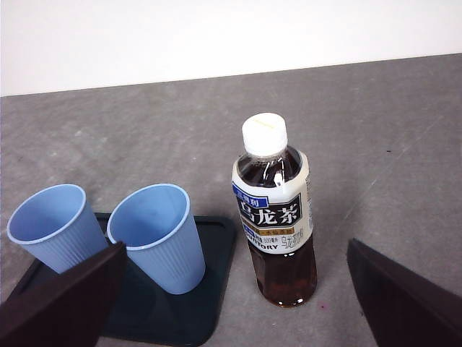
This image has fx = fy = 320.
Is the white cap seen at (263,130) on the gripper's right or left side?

right

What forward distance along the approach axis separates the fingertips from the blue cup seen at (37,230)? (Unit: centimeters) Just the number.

21.5

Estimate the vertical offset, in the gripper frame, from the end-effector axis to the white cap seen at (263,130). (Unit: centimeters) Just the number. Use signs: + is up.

2.0

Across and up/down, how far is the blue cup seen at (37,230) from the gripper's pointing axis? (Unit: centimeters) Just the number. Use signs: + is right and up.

-22.4, -12.2

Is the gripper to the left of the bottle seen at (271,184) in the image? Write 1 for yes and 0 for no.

1

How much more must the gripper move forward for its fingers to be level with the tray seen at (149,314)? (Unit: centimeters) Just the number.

16.7

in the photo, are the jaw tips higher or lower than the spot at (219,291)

higher

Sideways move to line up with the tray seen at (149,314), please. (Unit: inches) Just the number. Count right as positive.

-3.7

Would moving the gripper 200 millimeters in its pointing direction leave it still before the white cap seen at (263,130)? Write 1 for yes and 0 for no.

0

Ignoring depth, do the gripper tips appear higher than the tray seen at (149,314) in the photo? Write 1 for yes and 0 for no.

1

